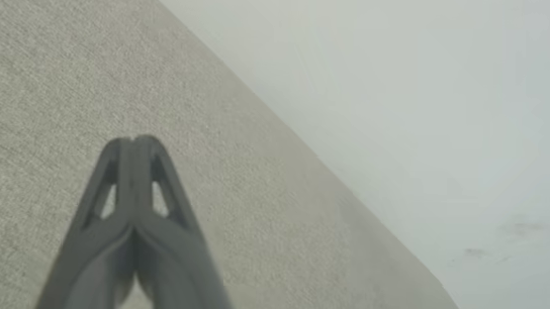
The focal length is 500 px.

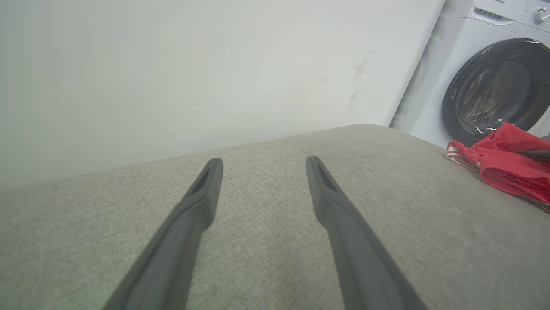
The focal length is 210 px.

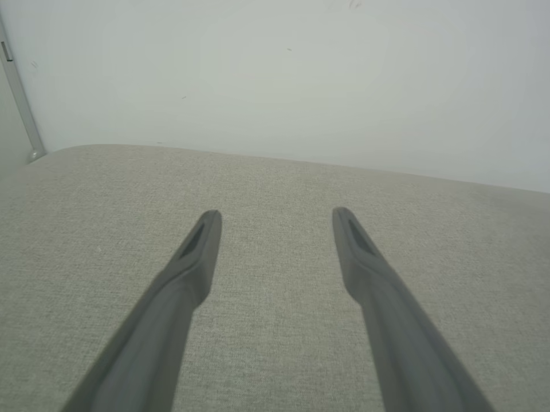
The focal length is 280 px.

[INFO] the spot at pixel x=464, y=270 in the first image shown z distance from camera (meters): 1.05
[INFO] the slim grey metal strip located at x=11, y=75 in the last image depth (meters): 0.57
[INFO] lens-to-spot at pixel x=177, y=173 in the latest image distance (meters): 0.40
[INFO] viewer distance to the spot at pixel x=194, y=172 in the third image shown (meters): 0.41
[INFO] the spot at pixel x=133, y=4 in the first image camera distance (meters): 0.38
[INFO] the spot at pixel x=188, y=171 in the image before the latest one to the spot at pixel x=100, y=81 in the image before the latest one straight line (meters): 0.21
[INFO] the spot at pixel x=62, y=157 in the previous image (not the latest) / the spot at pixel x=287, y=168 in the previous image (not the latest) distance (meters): 0.32
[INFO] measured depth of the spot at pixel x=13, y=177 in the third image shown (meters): 0.38
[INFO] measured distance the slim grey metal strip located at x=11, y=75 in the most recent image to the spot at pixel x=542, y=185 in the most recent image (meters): 1.28
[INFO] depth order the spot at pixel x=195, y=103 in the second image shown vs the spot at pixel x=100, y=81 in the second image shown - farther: spot at pixel x=195, y=103 in the second image shown
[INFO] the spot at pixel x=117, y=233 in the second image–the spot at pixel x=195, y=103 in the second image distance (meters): 0.29
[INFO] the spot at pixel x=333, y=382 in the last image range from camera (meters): 0.20
